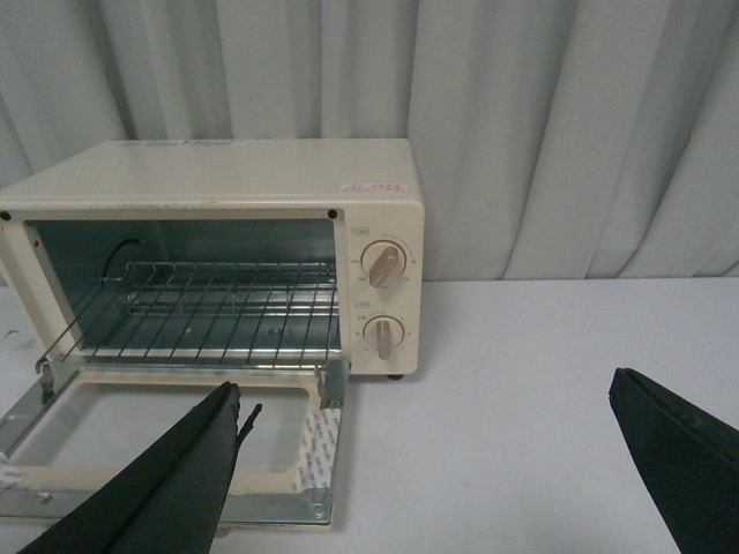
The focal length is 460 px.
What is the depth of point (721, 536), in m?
0.07
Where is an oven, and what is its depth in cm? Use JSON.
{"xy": [176, 268], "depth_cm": 56.7}
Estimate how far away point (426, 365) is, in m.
0.50
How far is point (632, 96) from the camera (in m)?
0.47
